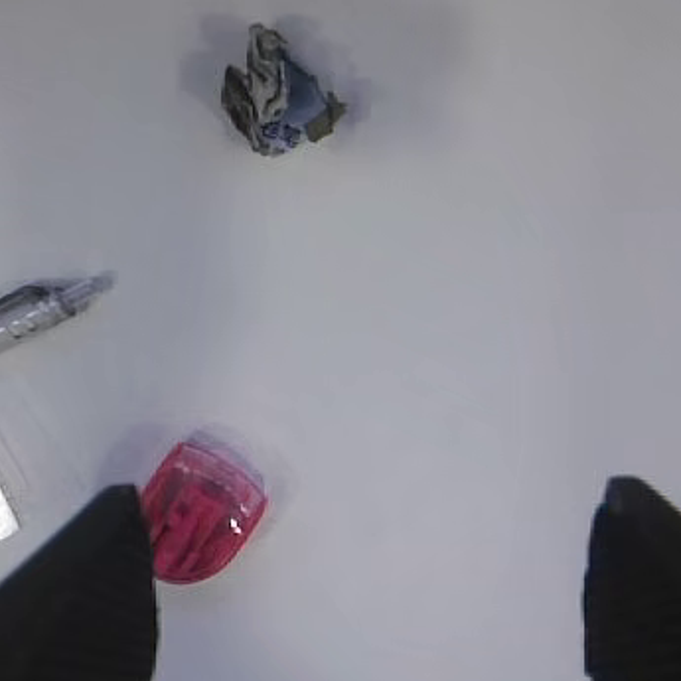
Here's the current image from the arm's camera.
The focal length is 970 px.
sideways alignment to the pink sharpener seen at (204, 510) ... 4.9 centimetres left.
